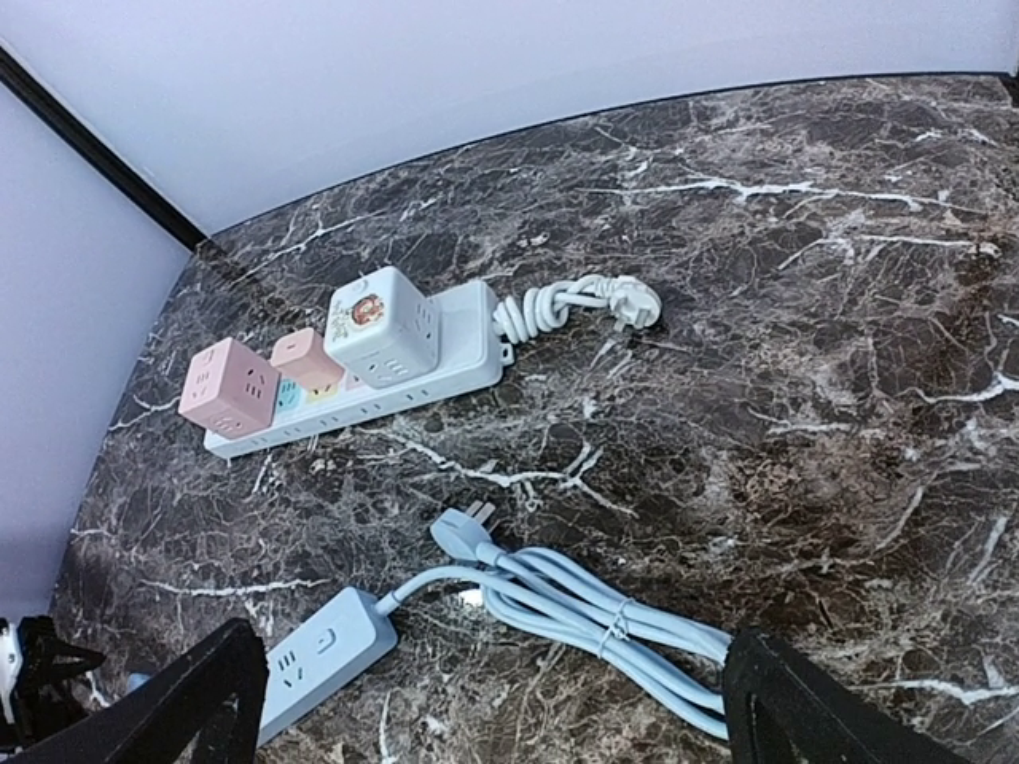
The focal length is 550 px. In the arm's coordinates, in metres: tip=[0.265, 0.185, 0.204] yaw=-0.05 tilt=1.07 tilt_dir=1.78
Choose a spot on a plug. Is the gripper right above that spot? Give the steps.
Plug: pixel (457, 532)
Going straight down, the gripper lands at: (655, 673)
Offset right in the image: about -0.100 m
Offset up in the image: about 0.084 m
Image right, in the arm's axes = (cos(yaw), sin(yaw)) = (cos(-0.05), sin(-0.05)) = (0.999, -0.050)
Image up, in the arm's axes = (-sin(yaw), cos(yaw)) = (0.050, 0.999)
Move = offset right * image right + offset up * image up = -0.100 * (0.999, -0.050) + 0.084 * (0.050, 0.999) = (-0.096, 0.089) m
Target = tip + move = (0.265, 0.185) + (-0.096, 0.089) = (0.169, 0.274) m
Length of the move = sqrt((-0.096)^2 + 0.089^2) = 0.131 m
Lined up (within 0.02 m)? 0.131 >= 0.02, so no
